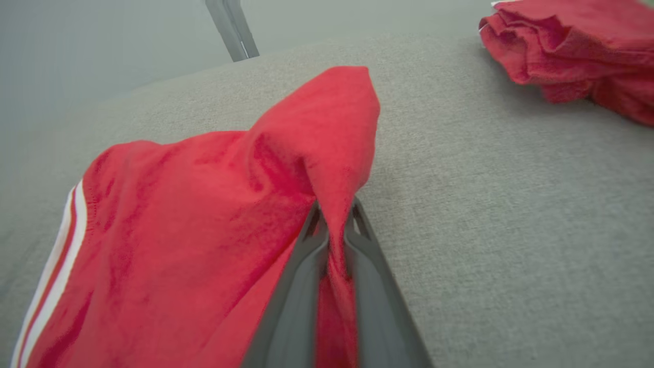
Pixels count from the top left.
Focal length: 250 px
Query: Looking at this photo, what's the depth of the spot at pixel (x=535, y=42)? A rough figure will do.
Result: The z-distance from the camera to the spot at pixel (x=535, y=42) is 16 centimetres.
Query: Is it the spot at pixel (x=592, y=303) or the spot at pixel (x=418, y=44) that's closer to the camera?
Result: The spot at pixel (x=592, y=303) and the spot at pixel (x=418, y=44) differ in depth, and the closer of them is the spot at pixel (x=592, y=303).
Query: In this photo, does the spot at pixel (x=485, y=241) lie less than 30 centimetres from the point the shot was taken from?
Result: Yes
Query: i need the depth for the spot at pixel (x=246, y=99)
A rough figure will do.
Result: Looking through the camera, the spot at pixel (x=246, y=99) is about 27 centimetres away.
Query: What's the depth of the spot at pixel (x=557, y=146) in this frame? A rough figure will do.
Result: Along the camera's viewing axis, the spot at pixel (x=557, y=146) is 16 centimetres out.
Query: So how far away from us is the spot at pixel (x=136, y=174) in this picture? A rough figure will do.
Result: The spot at pixel (x=136, y=174) has a depth from the camera of 15 centimetres.
